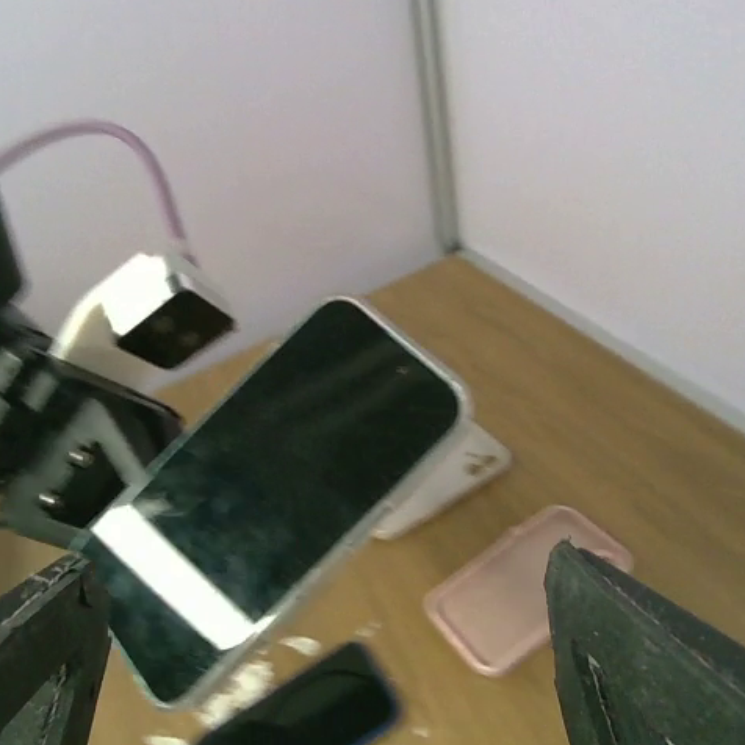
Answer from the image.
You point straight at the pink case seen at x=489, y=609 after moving 128 mm right and 300 mm down.
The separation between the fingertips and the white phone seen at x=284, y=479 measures 121 mm.
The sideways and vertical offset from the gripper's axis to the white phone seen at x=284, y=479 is 14 mm left and 56 mm down.
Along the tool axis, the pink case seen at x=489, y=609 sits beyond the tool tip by 274 mm.
